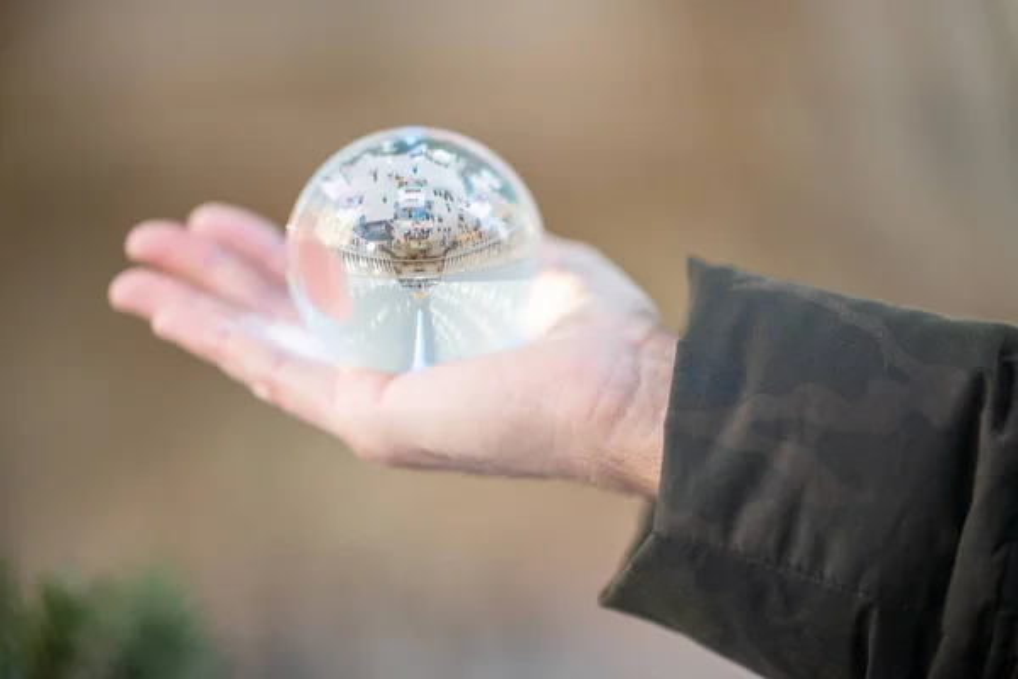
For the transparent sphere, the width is 80 millimeters.
